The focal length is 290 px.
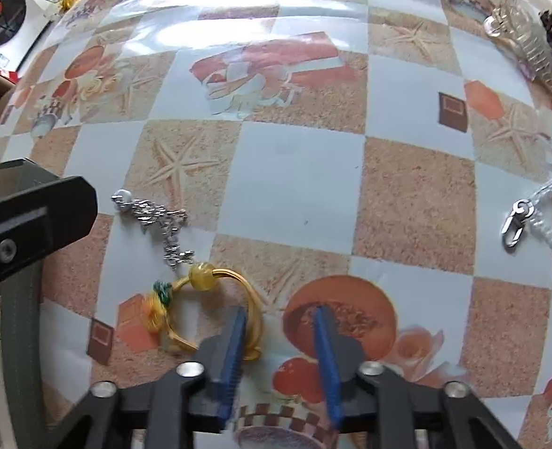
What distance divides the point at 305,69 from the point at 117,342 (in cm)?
19.2

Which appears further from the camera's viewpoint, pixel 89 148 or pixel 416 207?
pixel 89 148

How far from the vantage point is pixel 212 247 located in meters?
0.139

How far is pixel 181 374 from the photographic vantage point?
2.79 inches

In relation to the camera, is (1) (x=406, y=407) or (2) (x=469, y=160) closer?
(1) (x=406, y=407)

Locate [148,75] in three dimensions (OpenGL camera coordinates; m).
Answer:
(-0.092, 0.109, -0.176)

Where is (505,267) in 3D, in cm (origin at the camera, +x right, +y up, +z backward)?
(12.2, -2.1, -11.7)

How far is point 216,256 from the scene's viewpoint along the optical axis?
138 mm

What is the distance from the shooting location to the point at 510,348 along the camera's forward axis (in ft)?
0.349

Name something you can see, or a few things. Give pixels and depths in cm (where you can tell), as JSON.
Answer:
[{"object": "yellow cord bracelet", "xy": [211, 297]}, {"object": "silver chain", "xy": [159, 222]}, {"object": "worktop", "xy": [296, 175], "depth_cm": 14.2}]

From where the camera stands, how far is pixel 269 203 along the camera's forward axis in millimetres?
141

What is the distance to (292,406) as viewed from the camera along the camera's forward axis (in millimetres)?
117

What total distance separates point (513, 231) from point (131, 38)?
1.030 ft

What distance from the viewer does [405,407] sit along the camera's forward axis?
0.057 m

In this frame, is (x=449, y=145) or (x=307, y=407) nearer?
(x=307, y=407)

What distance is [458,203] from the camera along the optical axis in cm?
12.9

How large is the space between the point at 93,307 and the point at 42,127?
17.6cm

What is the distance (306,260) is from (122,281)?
0.101 metres
